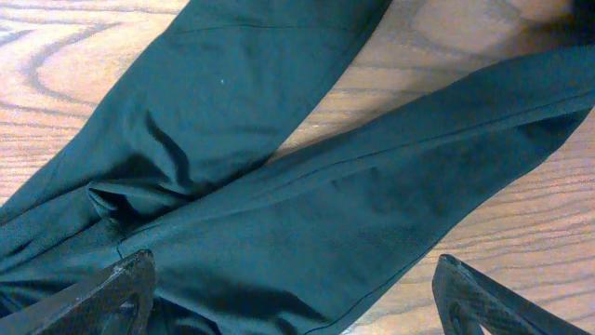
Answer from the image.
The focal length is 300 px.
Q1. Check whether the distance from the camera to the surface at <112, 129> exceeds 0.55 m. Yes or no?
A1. No.

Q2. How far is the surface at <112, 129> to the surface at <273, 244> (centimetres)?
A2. Looks like 17.7 cm.

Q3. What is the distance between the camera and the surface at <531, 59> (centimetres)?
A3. I'd say 21.1 cm.

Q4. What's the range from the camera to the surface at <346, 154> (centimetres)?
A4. It's 23.7 cm away.

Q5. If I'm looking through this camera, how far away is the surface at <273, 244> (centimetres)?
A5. About 25.6 cm from the camera.

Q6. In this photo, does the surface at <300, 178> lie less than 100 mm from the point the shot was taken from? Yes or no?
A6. No.

